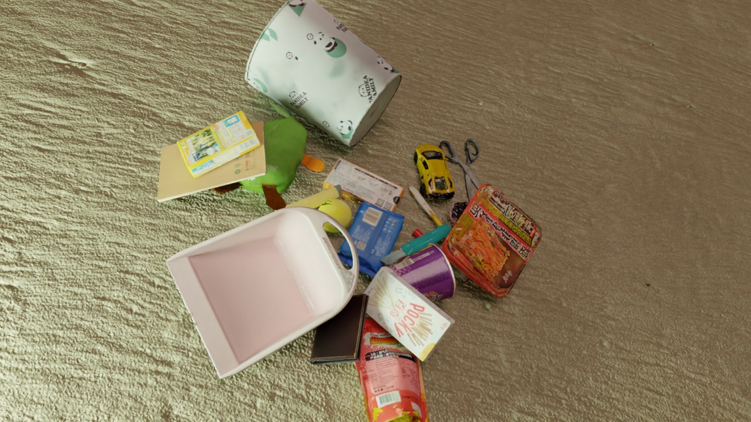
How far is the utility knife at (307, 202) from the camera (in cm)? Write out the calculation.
Edge pixels: (265, 197), (340, 197)
Physical span across the line of sight ~ 14.4 cm
Apparent span = 340 - 265 = 75 px
Focal length ~ 600 px
Depth = focal length * physical span / apparent span = 600 * 14.4 / 75 = 115.2 cm
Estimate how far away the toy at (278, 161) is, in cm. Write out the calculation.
Edge pixels: (275, 102), (217, 193)
Physical span across the line of sight ~ 21.0 cm
Apparent span = sqrt((275 - 217)**2 + (193 - 102)**2) = 108 px
Depth = focal length * physical span / apparent span = 600 * 21.0 / 108 = 116.7 cm
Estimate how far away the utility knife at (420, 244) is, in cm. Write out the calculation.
Edge pixels: (382, 263), (450, 227)
Physical span across the line of sight ~ 14.8 cm
Apparent span = sqrt((450 - 382)**2 + (263 - 227)**2) = 77 px
Depth = focal length * physical span / apparent span = 600 * 14.8 / 77 = 115.3 cm
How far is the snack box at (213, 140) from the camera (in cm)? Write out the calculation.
Edge pixels: (184, 160), (252, 126)
Physical span across the line of sight ~ 14.2 cm
Apparent span = sqrt((252 - 184)**2 + (160 - 126)**2) = 76 px
Depth = focal length * physical span / apparent span = 600 * 14.2 / 76 = 112.1 cm
